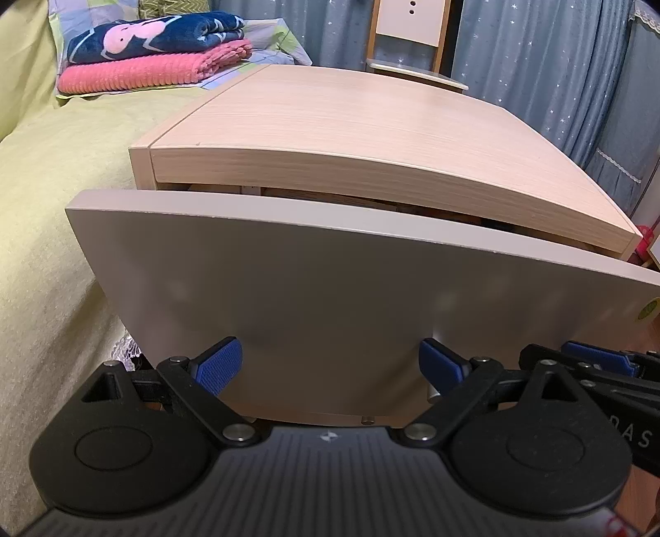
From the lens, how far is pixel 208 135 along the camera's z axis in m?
0.17

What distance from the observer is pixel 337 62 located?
1.26 meters

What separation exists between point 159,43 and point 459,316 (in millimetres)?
896

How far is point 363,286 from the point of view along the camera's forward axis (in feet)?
0.40

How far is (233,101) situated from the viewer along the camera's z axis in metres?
0.22

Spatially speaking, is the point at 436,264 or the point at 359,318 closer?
the point at 436,264

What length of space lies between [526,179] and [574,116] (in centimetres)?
152.2

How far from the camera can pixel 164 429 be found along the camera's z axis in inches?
2.27

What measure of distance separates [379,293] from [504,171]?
14.7 centimetres

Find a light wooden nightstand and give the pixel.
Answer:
(351, 120)

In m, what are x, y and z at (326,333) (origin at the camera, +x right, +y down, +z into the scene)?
(-0.003, 0.026, 0.141)

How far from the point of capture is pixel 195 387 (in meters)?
0.08

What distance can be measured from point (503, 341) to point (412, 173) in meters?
0.10

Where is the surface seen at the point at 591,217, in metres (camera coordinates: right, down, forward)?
(0.194, -0.043, 0.174)

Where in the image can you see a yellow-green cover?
(54, 198)

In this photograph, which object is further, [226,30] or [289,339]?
[226,30]

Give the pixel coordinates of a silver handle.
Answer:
(433, 393)

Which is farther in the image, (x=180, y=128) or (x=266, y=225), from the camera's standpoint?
(x=180, y=128)

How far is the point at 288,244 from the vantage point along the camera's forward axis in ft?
0.36

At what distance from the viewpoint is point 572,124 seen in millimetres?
1088
